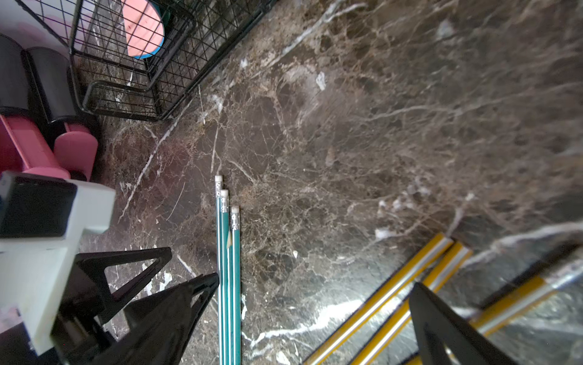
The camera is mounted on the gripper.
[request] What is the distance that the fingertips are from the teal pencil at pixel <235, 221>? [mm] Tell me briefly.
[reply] 112 millimetres from the fingertips.
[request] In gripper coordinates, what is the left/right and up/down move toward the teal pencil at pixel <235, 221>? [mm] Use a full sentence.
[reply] It's 55 millimetres left and 27 millimetres down in the gripper's frame.
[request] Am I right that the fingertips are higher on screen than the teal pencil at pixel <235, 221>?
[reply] No.
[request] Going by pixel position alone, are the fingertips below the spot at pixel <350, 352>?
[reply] No.
